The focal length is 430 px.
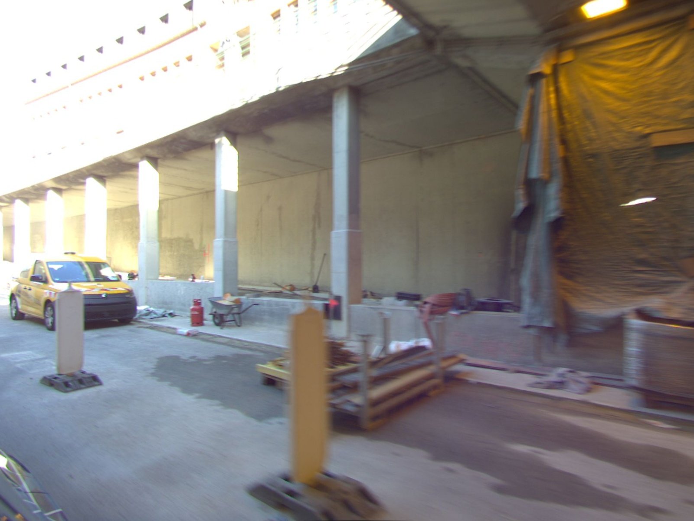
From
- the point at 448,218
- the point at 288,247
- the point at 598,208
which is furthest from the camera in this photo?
the point at 288,247

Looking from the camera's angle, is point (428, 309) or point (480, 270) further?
point (480, 270)

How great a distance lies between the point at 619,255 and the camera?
5.16m

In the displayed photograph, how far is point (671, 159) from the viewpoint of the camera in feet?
15.9

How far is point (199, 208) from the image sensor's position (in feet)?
66.8

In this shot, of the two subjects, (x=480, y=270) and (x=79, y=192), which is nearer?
(x=480, y=270)

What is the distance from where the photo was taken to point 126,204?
2341 cm

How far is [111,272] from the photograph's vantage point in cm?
1164

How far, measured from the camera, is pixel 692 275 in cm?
469

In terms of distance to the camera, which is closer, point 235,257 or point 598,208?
point 598,208

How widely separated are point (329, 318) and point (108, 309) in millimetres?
5514

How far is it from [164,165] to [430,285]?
397 inches

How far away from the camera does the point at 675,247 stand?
4.80 metres

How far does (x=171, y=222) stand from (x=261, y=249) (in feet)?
22.9

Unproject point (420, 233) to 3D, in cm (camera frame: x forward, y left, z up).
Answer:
(1270, -219, 77)

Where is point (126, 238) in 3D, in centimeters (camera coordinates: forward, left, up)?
(2482, 1244, 120)

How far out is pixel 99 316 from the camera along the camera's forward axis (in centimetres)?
1018

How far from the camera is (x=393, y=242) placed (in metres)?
13.3

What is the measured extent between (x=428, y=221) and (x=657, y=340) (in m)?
8.01

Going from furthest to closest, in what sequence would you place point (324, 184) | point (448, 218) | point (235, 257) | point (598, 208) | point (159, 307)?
point (324, 184), point (159, 307), point (448, 218), point (235, 257), point (598, 208)

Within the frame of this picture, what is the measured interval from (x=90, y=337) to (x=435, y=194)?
30.2ft

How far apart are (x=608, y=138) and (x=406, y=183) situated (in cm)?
791

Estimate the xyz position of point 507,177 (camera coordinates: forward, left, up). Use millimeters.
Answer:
(10987, -4125, 2067)
